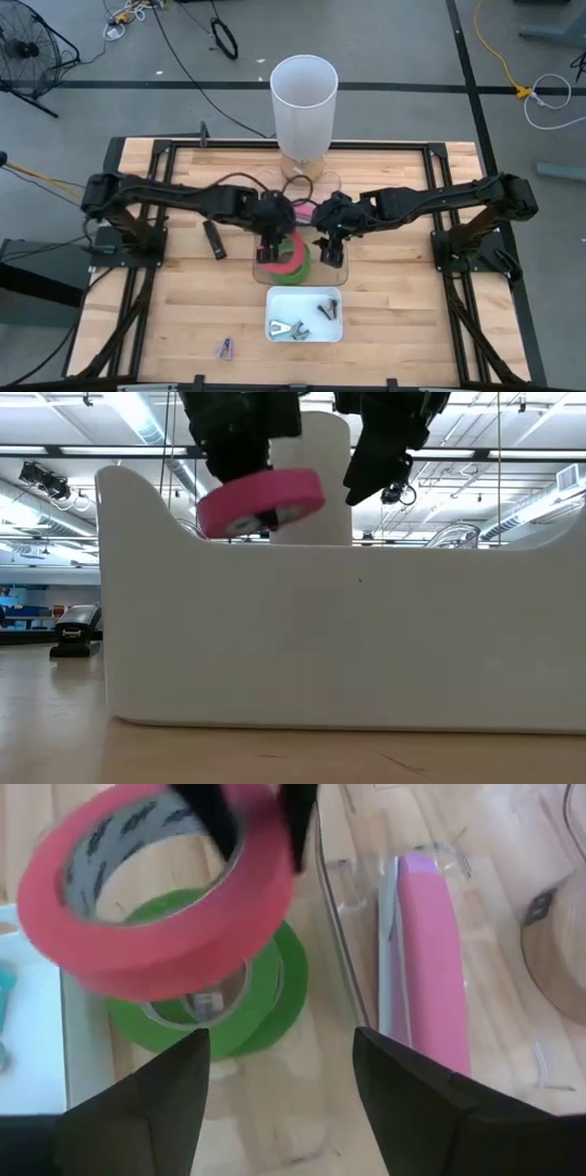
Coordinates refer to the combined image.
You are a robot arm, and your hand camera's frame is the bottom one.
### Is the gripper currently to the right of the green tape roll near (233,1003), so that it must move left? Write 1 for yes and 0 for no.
1

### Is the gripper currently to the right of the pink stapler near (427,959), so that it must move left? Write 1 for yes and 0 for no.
0

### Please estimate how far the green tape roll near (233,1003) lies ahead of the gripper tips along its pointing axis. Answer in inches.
5.5 in.

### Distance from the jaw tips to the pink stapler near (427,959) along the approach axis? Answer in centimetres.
12.3 cm.

